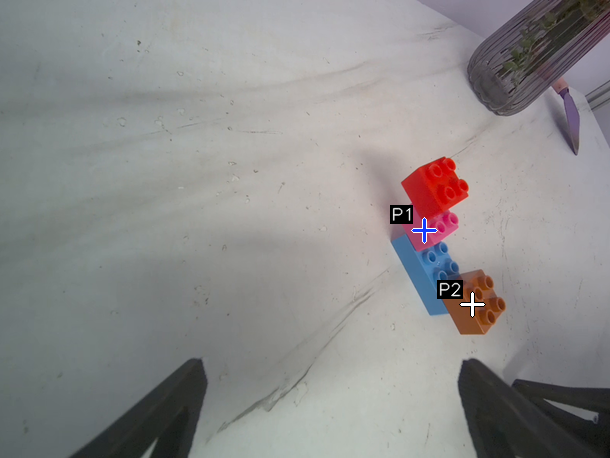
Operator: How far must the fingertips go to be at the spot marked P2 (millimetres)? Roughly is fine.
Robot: 125
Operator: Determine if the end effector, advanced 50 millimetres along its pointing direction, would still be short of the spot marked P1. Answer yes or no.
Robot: Yes.
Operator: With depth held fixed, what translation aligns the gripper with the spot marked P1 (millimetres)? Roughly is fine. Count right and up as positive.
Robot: +62, +4
